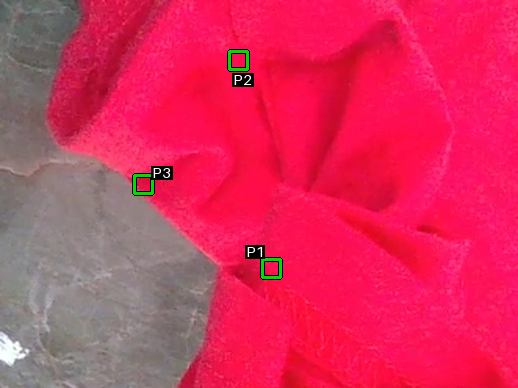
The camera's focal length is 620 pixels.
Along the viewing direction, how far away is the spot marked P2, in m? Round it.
0.17 m
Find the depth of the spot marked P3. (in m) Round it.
0.17 m
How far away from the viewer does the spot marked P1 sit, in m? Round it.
0.11 m
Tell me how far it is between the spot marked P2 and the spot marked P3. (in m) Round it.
0.04 m
